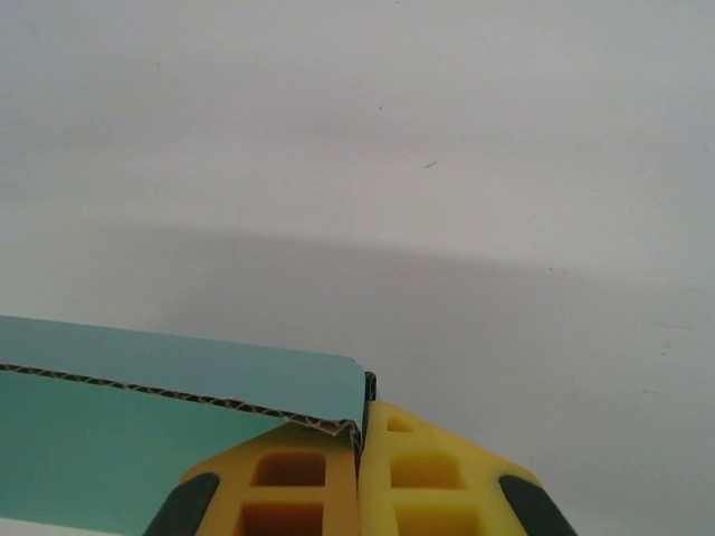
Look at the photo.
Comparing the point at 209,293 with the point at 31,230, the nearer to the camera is the point at 209,293.
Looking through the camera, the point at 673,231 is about 0.219m away.
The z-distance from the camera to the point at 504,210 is 0.241m.
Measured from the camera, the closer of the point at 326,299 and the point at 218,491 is the point at 218,491.
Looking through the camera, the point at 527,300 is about 0.214m away.
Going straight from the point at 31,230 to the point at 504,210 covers 0.304m.
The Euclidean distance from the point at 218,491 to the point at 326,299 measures 0.172m.
